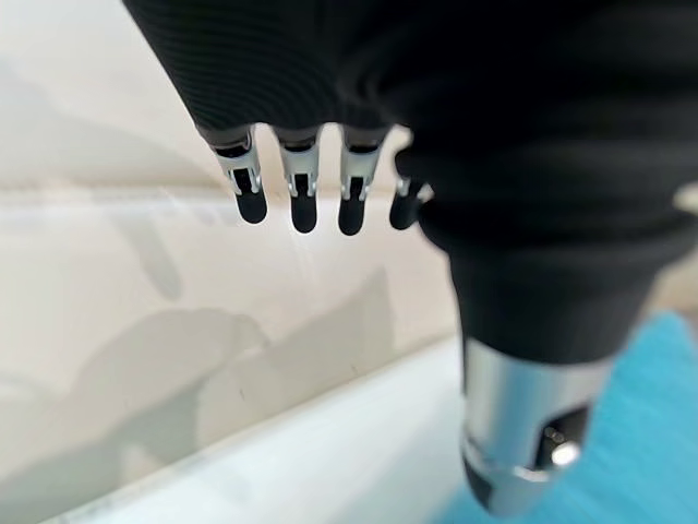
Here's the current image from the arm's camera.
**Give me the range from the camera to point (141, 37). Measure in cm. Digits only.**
17.9

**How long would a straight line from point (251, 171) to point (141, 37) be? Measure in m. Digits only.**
0.110

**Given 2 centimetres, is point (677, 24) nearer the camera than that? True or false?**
false

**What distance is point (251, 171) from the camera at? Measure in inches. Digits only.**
5.8

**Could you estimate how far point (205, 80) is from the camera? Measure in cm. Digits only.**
6.9

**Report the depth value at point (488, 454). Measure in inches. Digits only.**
2.7

